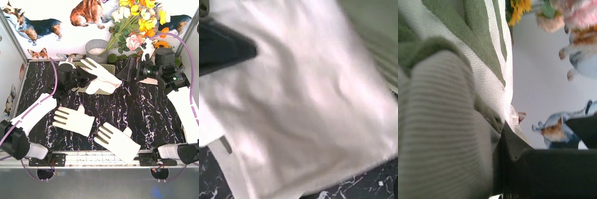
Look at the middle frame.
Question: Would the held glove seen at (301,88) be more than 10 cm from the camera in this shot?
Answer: Yep.

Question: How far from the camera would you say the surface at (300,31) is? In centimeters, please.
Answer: 26.3 cm.

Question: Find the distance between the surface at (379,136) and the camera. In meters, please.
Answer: 0.235 m.

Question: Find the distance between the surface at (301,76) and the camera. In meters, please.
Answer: 0.261 m.

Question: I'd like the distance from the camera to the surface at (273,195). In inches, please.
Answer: 9.3 in.

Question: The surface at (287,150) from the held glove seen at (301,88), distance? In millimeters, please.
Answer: 49 mm.

